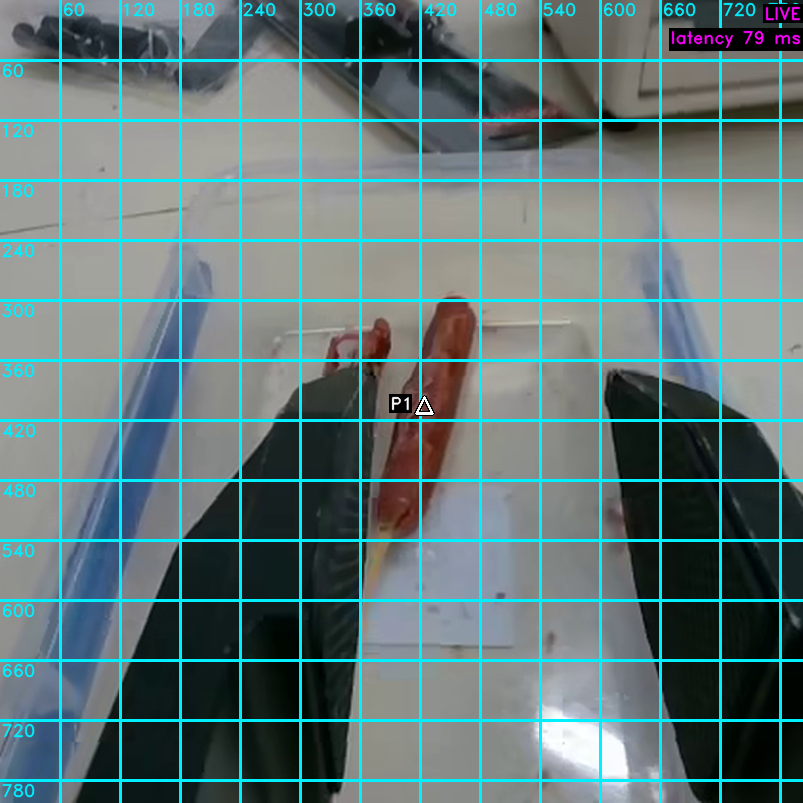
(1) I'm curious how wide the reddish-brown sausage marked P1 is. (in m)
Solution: 0.018
